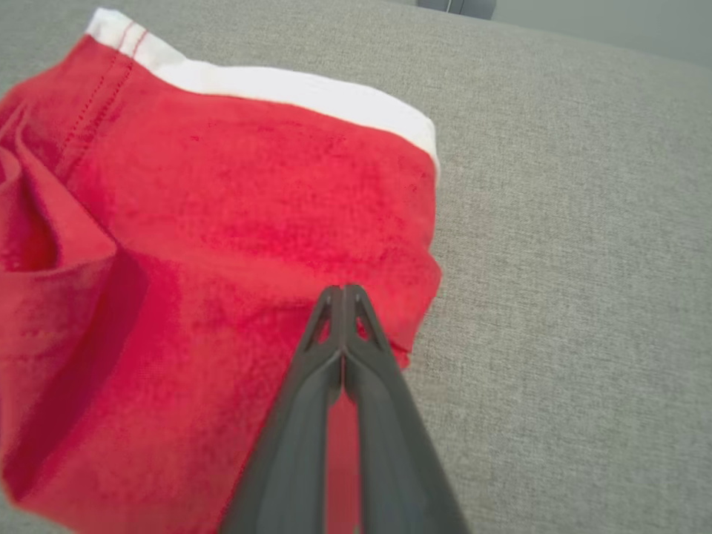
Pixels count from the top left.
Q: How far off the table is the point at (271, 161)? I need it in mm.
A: 38
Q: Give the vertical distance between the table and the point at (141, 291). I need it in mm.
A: 32
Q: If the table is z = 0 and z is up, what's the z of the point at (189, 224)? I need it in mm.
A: 33
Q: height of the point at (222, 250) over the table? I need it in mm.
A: 30
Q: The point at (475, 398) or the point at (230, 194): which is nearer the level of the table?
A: point at (475, 398)
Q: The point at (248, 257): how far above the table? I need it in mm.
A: 29
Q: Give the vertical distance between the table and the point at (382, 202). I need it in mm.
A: 33
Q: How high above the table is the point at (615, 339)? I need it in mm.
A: 0
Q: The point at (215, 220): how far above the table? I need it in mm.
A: 32
